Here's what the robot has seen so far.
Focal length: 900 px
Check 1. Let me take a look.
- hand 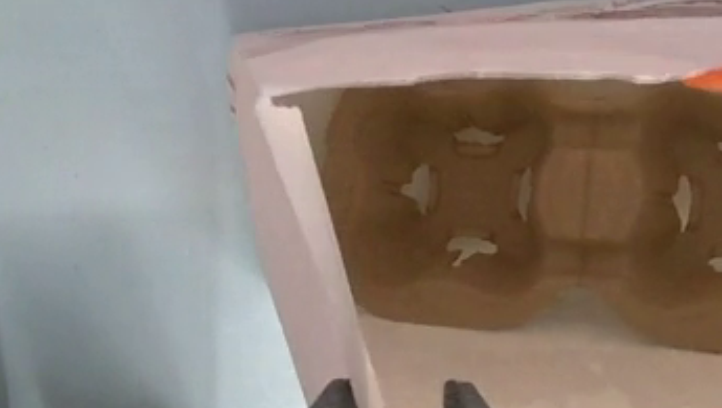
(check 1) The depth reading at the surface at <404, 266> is 364 millimetres.
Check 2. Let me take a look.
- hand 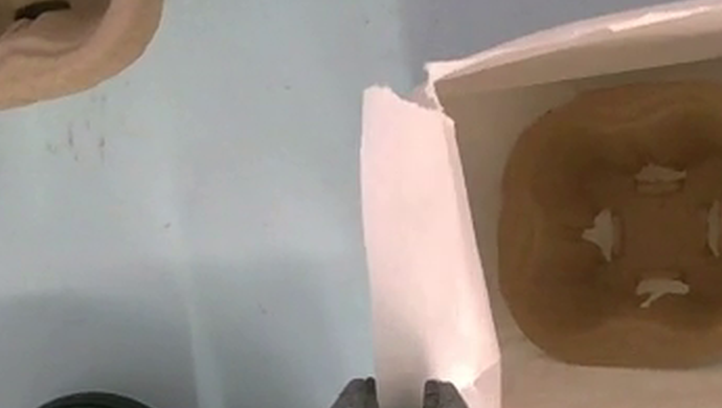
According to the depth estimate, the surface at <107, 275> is 400 millimetres from the camera.
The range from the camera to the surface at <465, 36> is 383 millimetres.
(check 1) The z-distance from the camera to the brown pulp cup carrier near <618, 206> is 347 millimetres.
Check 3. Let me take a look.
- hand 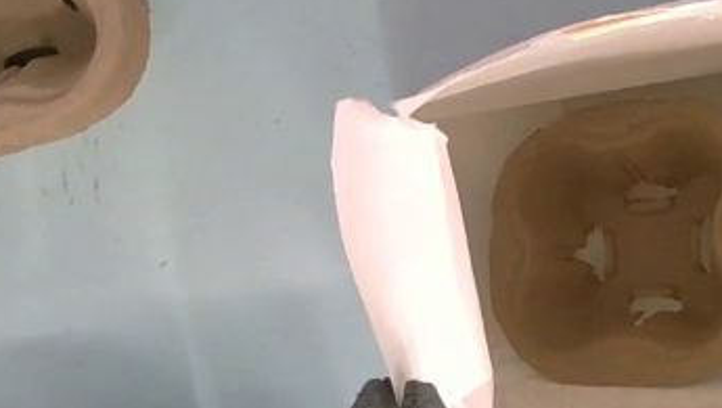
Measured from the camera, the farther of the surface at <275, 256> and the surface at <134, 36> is the surface at <275, 256>.
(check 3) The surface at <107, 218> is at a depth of 396 millimetres.
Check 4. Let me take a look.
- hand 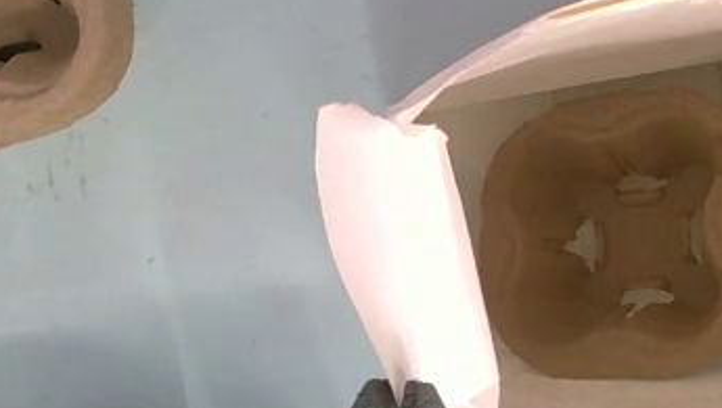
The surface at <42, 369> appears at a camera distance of 399 millimetres.
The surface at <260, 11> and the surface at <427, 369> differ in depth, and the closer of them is the surface at <427, 369>.
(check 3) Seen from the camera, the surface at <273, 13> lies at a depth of 385 millimetres.
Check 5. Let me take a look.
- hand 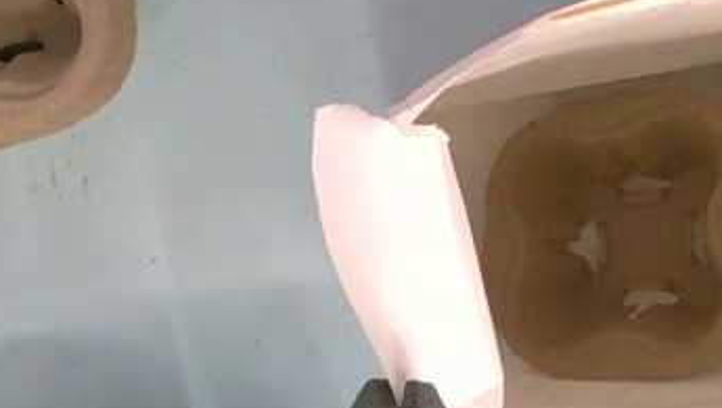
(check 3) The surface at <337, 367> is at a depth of 397 millimetres.
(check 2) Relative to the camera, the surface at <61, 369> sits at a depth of 405 millimetres.
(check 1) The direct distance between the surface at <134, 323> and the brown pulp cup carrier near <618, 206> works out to 208 millimetres.
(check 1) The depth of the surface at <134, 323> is 390 millimetres.
